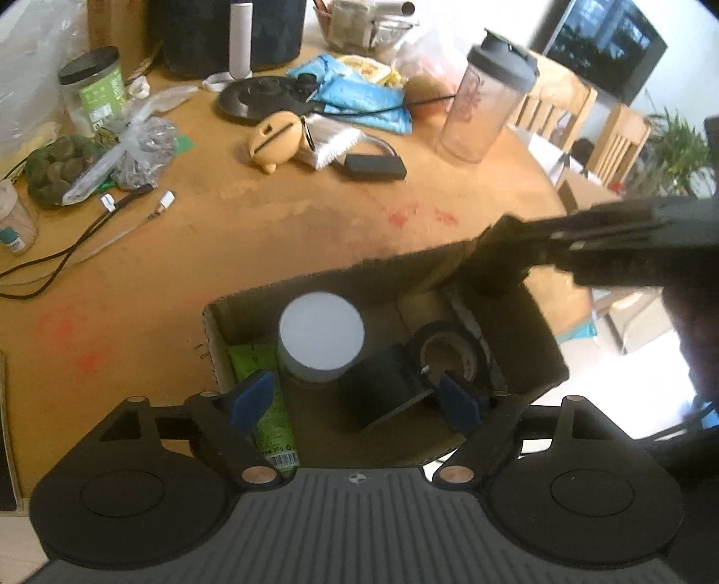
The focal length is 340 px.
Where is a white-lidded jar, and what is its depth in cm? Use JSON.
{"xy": [321, 337], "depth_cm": 19.3}
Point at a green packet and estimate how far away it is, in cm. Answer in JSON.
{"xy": [280, 426], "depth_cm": 21.0}
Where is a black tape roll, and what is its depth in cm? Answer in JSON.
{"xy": [445, 355], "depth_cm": 26.2}
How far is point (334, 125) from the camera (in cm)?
34.2
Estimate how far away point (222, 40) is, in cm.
35.3
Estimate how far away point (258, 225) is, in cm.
29.8
